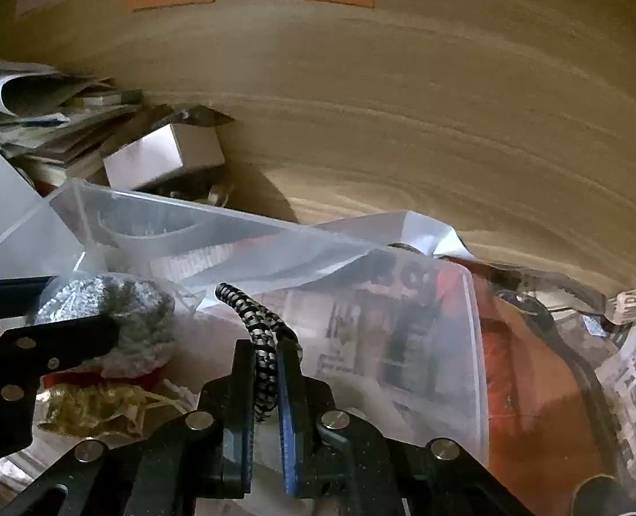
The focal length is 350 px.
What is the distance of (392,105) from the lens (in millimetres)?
237

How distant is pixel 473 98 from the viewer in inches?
8.53

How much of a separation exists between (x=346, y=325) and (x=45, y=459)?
0.200 meters

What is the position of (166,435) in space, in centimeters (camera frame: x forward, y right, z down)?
(6.7, -3.3, 4.1)

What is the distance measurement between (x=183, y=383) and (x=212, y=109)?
0.697 feet

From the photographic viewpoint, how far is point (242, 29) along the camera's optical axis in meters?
0.222

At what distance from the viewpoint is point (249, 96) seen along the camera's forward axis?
10.04 inches

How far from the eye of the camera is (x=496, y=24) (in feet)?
0.587

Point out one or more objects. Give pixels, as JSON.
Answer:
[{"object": "black-and-white braided cord", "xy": [259, 340]}, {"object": "clear bin", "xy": [470, 334]}]

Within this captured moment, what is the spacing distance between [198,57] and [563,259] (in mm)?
357

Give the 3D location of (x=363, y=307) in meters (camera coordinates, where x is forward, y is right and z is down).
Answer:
(0.239, 0.032, 0.033)

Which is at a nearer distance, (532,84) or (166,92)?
(532,84)

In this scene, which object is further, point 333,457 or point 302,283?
point 302,283

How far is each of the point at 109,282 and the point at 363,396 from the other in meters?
0.119

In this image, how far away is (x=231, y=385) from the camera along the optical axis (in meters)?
0.091

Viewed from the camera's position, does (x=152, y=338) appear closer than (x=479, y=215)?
Yes

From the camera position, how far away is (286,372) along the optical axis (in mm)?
99

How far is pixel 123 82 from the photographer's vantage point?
0.864 ft
